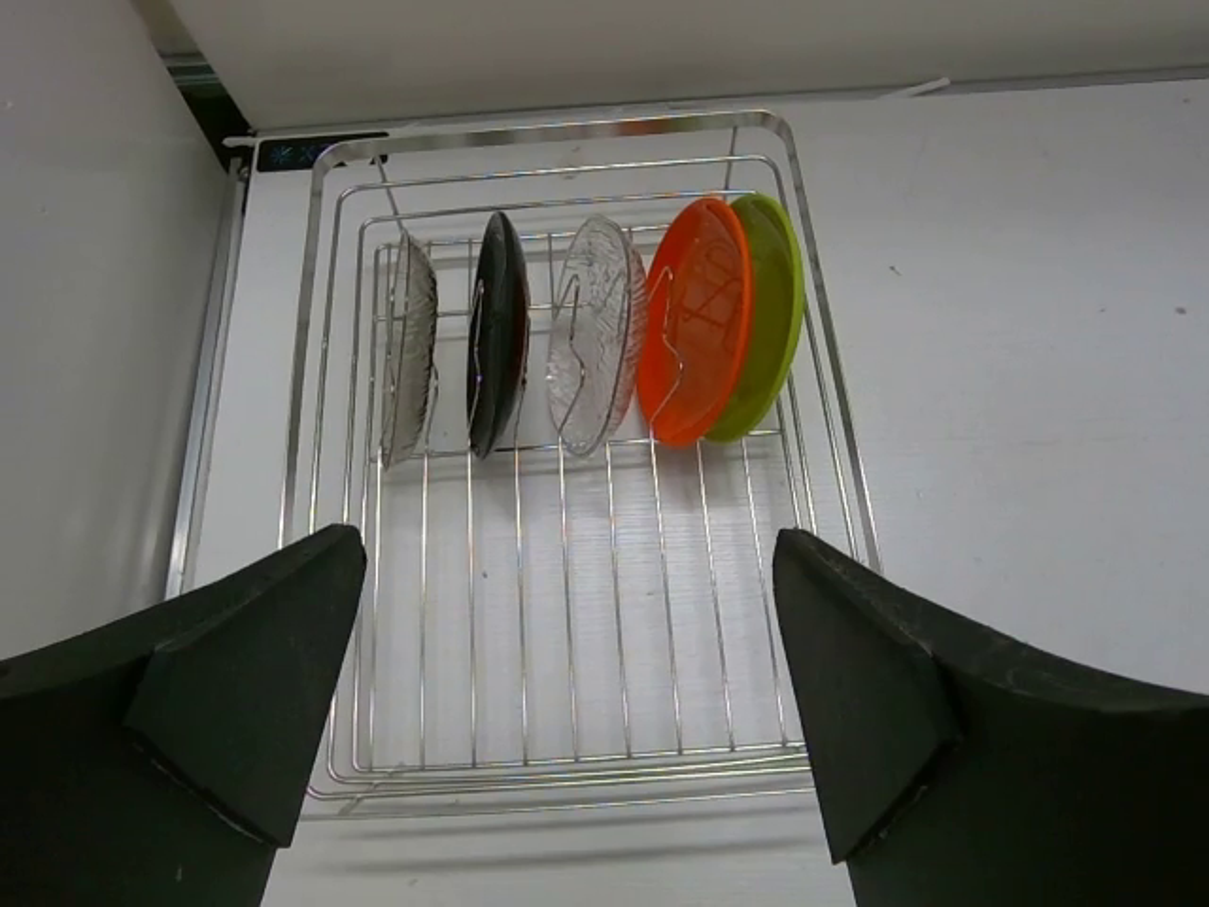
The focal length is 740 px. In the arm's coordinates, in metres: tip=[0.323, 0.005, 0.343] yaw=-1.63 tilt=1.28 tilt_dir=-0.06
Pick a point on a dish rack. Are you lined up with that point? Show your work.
Dish rack: at (563, 647)
Going straight down, the gripper lands at: (593, 695)
Gap right in the image ≈ -0.019 m
Gap up in the image ≈ 0.029 m
Image right, in the arm's axes = (cos(yaw), sin(yaw)) = (cos(-1.63), sin(-1.63)) = (-0.059, -0.998)
Image up, in the arm's axes = (-sin(yaw), cos(yaw)) = (0.998, -0.059)
Move = gap right · image right + gap up · image up = -0.019 · (-0.059, -0.998) + 0.029 · (0.998, -0.059) = (0.030, 0.017) m
Goal = tip + move = (0.323, 0.005) + (0.030, 0.017) = (0.353, 0.022) m
Length of the move = √(0.030² + 0.017²) = 0.034 m
Lined up (within 0.02 m)? 0.034 ≥ 0.02, so no
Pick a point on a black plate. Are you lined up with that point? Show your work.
Black plate: at (501, 282)
Going straight down, the gripper lands at: (593, 695)
Gap right in the image ≈ -0.051 m
Gap up in the image ≈ 0.215 m
Image right, in the arm's axes = (cos(yaw), sin(yaw)) = (cos(-1.63), sin(-1.63)) = (-0.059, -0.998)
Image up, in the arm's axes = (-sin(yaw), cos(yaw)) = (0.998, -0.059)
Move = gap right · image right + gap up · image up = -0.051 · (-0.059, -0.998) + 0.215 · (0.998, -0.059) = (0.218, 0.038) m
Goal = tip + move = (0.323, 0.005) + (0.218, 0.038) = (0.541, 0.043) m
Length of the move = √(0.218² + 0.038²) = 0.221 m
Lined up (within 0.02 m)? 0.221 ≥ 0.02, so no
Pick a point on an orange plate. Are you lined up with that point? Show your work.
Orange plate: at (699, 320)
Going straight down, the gripper lands at: (593, 695)
Gap right in the image ≈ 0.065 m
Gap up in the image ≈ 0.206 m
Image right, in the arm's axes = (cos(yaw), sin(yaw)) = (cos(-1.63), sin(-1.63)) = (-0.059, -0.998)
Image up, in the arm's axes = (-sin(yaw), cos(yaw)) = (0.998, -0.059)
Move = gap right · image right + gap up · image up = 0.065 · (-0.059, -0.998) + 0.206 · (0.998, -0.059) = (0.202, -0.077) m
Goal = tip + move = (0.323, 0.005) + (0.202, -0.077) = (0.525, -0.072) m
Length of the move = √(0.202² + (-0.077)²) = 0.216 m
Lined up (within 0.02 m)? 0.216 ≥ 0.02, so no
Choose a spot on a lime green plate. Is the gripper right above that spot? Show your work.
Lime green plate: at (779, 284)
Going straight down, the gripper lands at: (593, 695)
Gap right in the image ≈ 0.102 m
Gap up in the image ≈ 0.198 m
Image right, in the arm's axes = (cos(yaw), sin(yaw)) = (cos(-1.63), sin(-1.63)) = (-0.059, -0.998)
Image up, in the arm's axes = (-sin(yaw), cos(yaw)) = (0.998, -0.059)
Move = gap right · image right + gap up · image up = 0.102 · (-0.059, -0.998) + 0.198 · (0.998, -0.059) = (0.192, -0.113) m
Goal = tip + move = (0.323, 0.005) + (0.192, -0.113) = (0.515, -0.108) m
Length of the move = √(0.192² + (-0.113)²) = 0.223 m
Lined up (within 0.02 m)? 0.223 ≥ 0.02, so no
